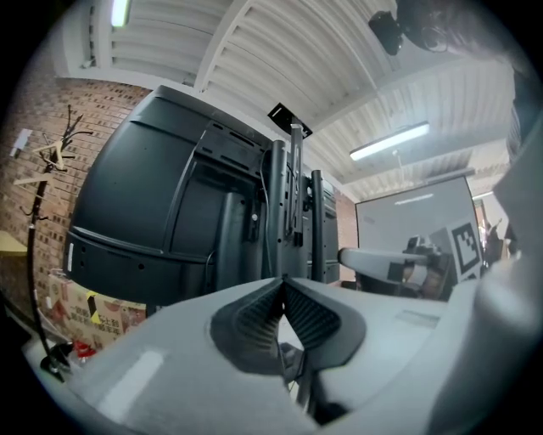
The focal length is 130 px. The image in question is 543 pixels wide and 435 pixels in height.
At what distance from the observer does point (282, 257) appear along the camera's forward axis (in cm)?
28.6

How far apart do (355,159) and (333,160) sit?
64.3cm

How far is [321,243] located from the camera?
420 mm

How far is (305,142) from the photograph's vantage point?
1.843 meters

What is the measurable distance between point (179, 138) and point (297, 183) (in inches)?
16.07

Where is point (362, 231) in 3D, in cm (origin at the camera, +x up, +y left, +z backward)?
(-16.0, -89.7, -116.3)

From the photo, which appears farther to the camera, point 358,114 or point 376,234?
point 358,114

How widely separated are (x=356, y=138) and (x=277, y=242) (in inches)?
88.51

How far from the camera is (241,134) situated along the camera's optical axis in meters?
0.448

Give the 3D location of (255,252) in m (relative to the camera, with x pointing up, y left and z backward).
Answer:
(-0.101, 0.053, -0.343)

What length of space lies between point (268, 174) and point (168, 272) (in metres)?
0.353

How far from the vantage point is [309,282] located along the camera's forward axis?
0.323 feet

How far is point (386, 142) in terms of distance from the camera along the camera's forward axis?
1149mm

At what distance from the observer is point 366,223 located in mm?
1151

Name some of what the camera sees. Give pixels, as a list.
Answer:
- printed cardboard box [81, 310]

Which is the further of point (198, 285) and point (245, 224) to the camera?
point (245, 224)

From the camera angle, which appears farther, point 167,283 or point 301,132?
point 301,132

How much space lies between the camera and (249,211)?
1.180 feet
